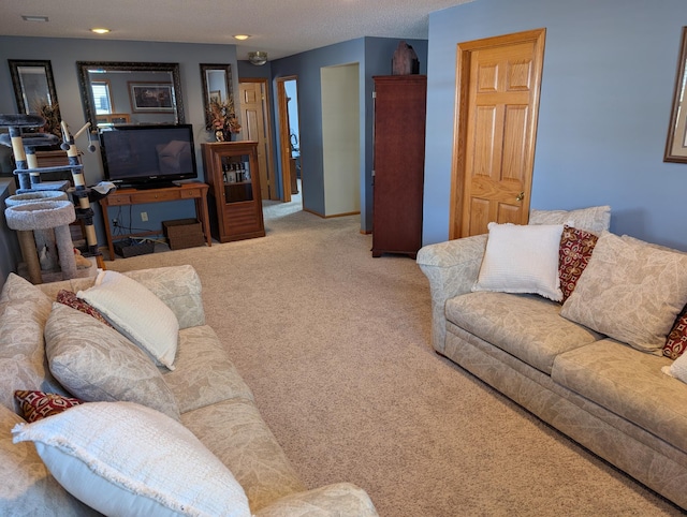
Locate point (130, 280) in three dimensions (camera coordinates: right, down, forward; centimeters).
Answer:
(-95, 10, 216)

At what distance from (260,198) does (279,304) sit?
94.1 inches

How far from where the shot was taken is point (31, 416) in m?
1.16

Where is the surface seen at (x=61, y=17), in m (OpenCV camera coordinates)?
(-2.32, -1.98, 3.98)

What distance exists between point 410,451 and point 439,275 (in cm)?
101

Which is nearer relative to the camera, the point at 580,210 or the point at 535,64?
the point at 580,210

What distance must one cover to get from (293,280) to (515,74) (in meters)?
2.50

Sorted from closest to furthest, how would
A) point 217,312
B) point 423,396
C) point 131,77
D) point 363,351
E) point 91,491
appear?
point 91,491
point 423,396
point 363,351
point 217,312
point 131,77

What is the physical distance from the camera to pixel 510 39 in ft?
11.4

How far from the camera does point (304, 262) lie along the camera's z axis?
16.5 feet

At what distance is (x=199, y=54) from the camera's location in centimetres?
568

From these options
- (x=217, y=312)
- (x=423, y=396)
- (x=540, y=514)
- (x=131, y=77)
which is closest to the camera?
(x=540, y=514)

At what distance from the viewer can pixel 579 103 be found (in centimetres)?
307

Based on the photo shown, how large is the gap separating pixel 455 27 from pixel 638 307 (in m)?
2.78

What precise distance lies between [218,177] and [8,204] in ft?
9.47

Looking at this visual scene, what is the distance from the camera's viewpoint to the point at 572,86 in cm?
309

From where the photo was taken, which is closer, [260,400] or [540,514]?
[540,514]

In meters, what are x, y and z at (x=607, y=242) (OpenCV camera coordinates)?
(1.29, -0.08, 2.37)

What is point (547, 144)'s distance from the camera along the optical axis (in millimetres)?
3324

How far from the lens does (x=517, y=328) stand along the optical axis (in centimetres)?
238

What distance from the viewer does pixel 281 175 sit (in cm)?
824

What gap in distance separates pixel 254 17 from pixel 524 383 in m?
3.64

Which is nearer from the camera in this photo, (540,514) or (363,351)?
(540,514)
